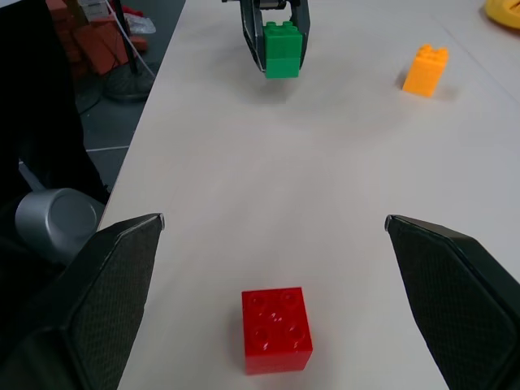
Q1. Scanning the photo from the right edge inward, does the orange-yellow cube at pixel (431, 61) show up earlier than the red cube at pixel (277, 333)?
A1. Yes

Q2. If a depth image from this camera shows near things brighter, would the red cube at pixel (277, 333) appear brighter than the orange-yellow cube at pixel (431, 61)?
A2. Yes

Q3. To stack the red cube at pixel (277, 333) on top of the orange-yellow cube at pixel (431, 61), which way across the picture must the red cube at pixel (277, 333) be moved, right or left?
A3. Right

